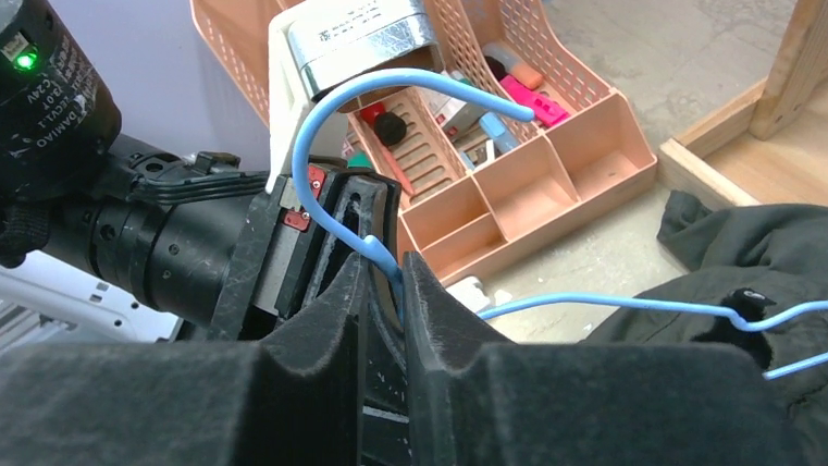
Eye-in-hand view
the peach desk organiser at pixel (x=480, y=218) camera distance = 18.4 inches
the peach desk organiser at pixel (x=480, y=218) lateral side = right
